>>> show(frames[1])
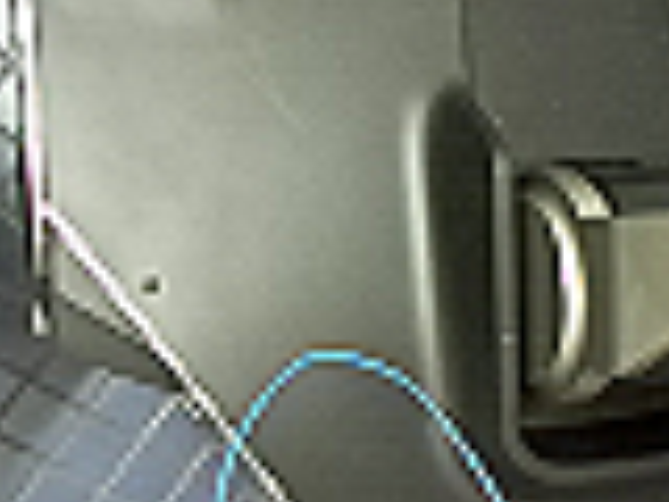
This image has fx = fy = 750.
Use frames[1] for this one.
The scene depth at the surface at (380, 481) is 16 inches.
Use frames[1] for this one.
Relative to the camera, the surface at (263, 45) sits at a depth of 16 inches.
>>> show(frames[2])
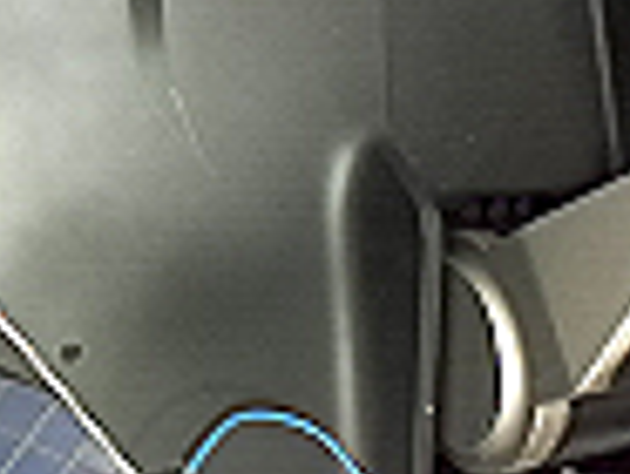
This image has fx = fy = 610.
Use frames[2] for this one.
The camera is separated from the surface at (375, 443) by 13 inches.
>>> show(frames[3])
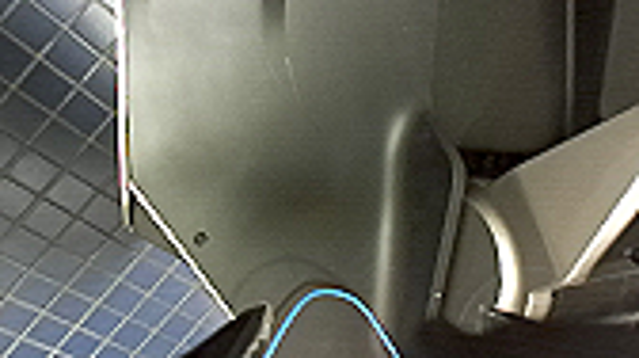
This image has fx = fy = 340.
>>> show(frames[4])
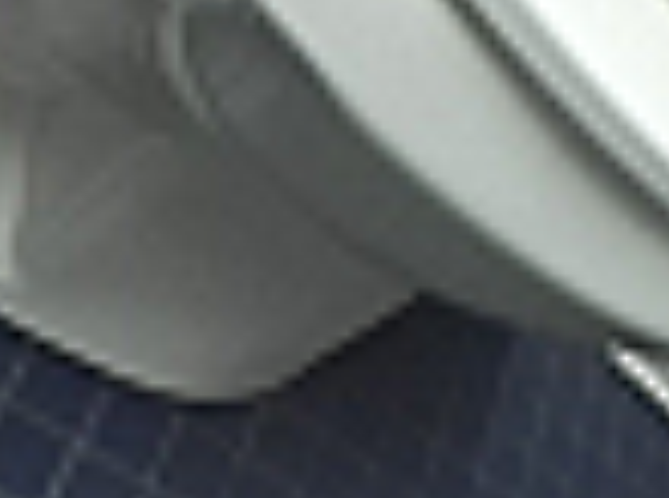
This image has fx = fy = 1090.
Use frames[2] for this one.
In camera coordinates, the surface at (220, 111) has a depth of 12 inches.
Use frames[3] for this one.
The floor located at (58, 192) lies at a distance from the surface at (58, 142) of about 3 inches.
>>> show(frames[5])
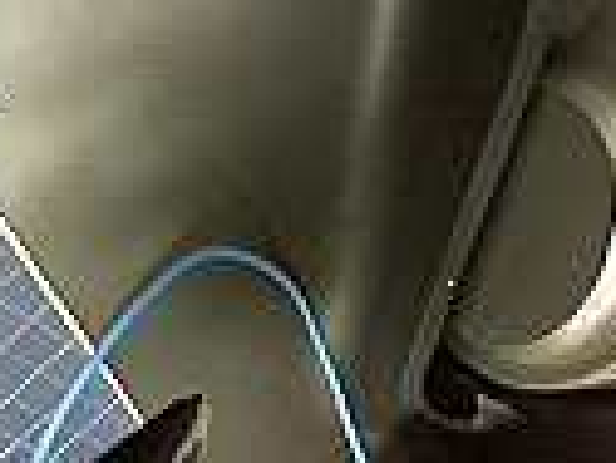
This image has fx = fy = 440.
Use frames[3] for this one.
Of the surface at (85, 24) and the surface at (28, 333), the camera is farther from the surface at (28, 333).
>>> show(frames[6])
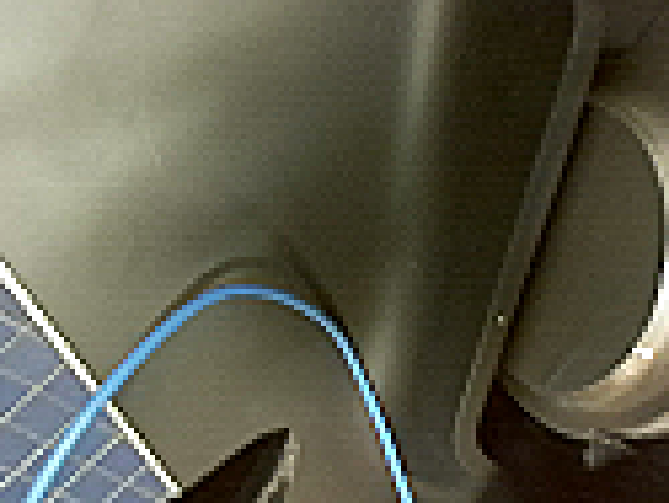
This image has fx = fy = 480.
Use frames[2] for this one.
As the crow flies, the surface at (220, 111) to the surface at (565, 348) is 8 inches.
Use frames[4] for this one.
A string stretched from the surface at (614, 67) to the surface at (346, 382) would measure 20 inches.
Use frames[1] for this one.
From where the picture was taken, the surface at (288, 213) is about 16 inches away.
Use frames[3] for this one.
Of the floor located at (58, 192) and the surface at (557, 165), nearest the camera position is the surface at (557, 165).
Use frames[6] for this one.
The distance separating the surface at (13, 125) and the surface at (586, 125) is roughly 7 inches.
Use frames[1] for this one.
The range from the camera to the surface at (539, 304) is 15 inches.
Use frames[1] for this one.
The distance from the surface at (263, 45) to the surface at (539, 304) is 8 inches.
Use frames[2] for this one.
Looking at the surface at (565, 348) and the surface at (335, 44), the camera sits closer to the surface at (565, 348).
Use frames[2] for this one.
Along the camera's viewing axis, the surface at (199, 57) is 12 inches out.
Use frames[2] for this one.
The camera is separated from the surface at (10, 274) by 11 inches.
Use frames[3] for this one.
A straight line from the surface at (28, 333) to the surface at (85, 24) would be 18 inches long.
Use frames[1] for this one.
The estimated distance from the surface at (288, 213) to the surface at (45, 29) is 6 inches.
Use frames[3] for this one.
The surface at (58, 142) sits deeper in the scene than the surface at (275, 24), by 9 inches.
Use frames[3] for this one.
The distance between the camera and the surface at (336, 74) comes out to 10 inches.
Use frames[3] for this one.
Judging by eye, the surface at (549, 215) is 8 inches from the camera.
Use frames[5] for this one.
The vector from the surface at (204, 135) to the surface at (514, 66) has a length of 4 inches.
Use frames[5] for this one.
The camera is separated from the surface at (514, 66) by 6 inches.
